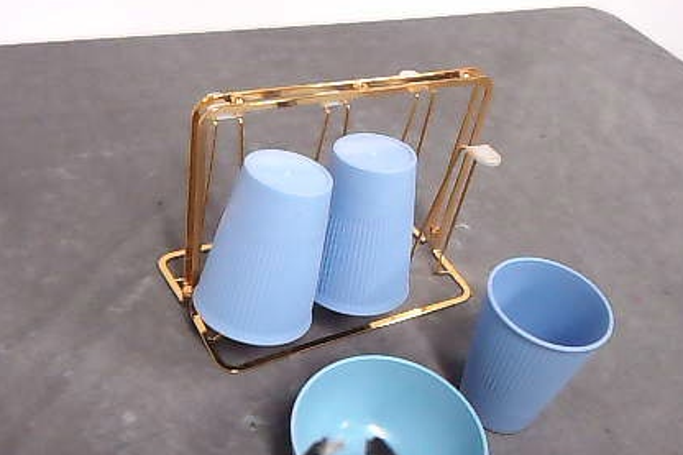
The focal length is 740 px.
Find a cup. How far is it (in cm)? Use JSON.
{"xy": [545, 317], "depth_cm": 52.1}
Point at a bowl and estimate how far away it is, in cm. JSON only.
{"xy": [363, 398], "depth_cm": 48.7}
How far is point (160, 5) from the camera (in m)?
0.820
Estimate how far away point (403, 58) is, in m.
0.925
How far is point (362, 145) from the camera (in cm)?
49.5
